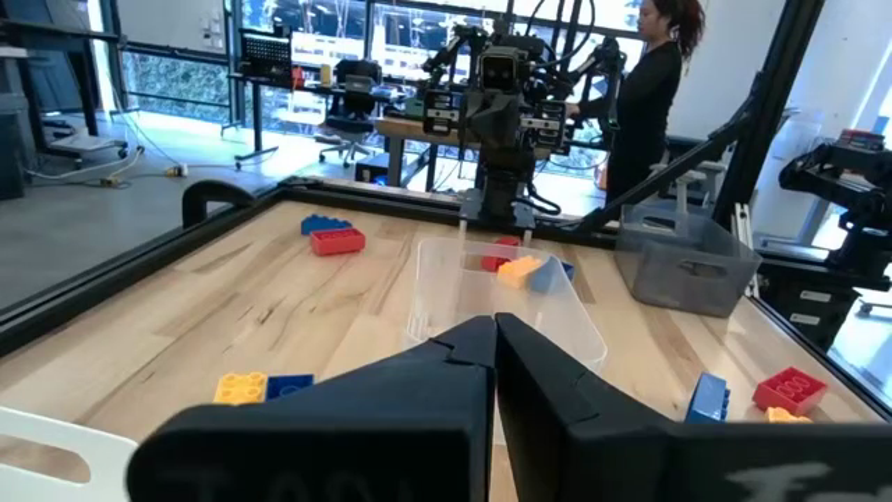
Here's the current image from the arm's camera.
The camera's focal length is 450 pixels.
Input: How much left-right adjustment before the fingers are lined up with the blue block @ (x=707, y=409) (centimetres)?
Output: 19.4 to the right
Input: What do the fingertips have to move, sideways, up/down and forward/back, to reach the red block @ (x=790, y=391) (centimetres)?
Output: 29.1 to the right; 19.3 down; 23.7 forward
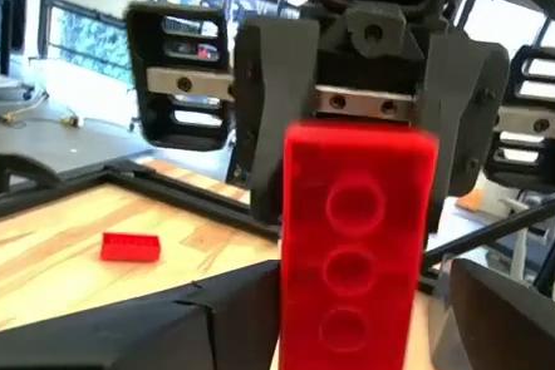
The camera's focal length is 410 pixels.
Input: How much left-right adjustment before the fingers are lined up with the red block @ (x=357, y=164) (centimetres)?
Output: 0.4 to the left
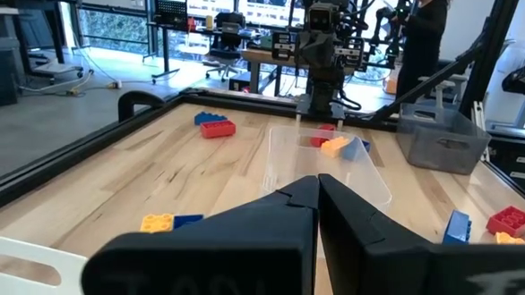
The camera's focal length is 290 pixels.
Input: How much left-right adjustment before the fingers are lined up with the yellow block @ (x=156, y=223) (centimetres)?
Output: 15.5 to the left
